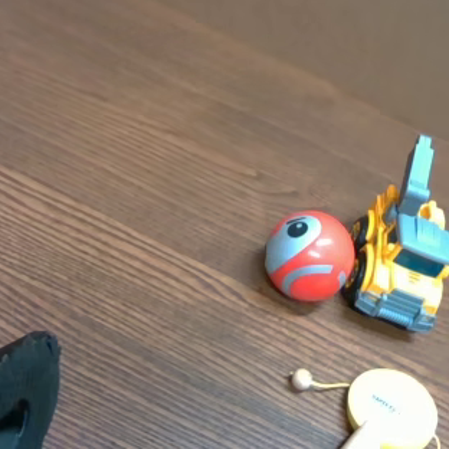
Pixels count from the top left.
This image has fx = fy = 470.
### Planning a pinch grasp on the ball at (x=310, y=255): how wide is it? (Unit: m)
Something like 0.056 meters.

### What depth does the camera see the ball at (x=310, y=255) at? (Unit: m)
The ball at (x=310, y=255) sits about 0.281 meters away.

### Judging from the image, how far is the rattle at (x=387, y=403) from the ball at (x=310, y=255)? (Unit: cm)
Roughly 9.4 centimeters in a straight line.

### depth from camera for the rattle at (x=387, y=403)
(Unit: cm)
26.3 centimeters.

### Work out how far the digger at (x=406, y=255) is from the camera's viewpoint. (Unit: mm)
Looks like 302 millimeters.

